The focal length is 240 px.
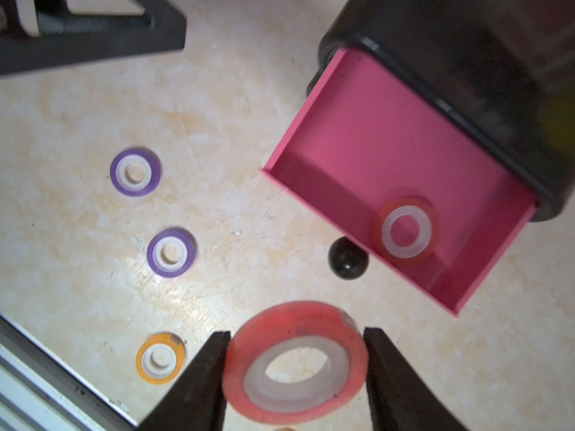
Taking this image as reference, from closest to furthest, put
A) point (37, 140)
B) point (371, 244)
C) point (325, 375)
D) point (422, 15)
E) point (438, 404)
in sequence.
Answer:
point (438, 404)
point (325, 375)
point (422, 15)
point (371, 244)
point (37, 140)

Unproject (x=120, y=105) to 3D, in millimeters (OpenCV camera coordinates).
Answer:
(-209, -128, 305)

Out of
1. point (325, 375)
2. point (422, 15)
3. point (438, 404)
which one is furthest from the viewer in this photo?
point (422, 15)

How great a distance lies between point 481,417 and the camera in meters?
0.347

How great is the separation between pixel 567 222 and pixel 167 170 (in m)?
0.583

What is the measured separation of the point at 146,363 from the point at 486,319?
465 millimetres

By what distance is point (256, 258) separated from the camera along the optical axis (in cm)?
31.9

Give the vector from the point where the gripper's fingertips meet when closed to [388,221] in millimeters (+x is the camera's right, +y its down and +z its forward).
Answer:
(79, -45, 98)

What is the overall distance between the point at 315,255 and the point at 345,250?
151 millimetres

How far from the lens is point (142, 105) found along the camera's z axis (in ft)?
1.008

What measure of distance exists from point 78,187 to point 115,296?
13.3 centimetres

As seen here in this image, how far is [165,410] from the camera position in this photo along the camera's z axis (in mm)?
62

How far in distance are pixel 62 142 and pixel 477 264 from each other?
1.477ft

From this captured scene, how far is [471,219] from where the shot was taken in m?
0.198

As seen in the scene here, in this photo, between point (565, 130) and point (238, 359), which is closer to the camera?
point (238, 359)

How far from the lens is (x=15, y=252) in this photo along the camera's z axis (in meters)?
0.295

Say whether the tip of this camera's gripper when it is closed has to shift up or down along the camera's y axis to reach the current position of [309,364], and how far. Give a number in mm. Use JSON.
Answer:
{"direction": "down", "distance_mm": 135}

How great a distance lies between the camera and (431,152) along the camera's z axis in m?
0.192

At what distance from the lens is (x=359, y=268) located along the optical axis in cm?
17.8

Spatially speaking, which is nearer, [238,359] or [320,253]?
[238,359]

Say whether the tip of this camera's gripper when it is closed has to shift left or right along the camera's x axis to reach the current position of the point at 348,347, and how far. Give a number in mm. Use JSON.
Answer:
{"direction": "right", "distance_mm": 18}

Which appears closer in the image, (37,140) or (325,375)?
(325,375)

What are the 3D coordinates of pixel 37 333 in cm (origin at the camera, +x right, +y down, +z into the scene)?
(-29.9, 13.2, 29.8)

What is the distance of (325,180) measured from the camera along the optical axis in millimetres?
193

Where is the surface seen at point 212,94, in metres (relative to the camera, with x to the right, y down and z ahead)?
(-0.097, -0.148, 0.317)

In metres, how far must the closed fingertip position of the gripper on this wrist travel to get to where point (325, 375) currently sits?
0.019

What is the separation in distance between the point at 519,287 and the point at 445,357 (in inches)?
5.82
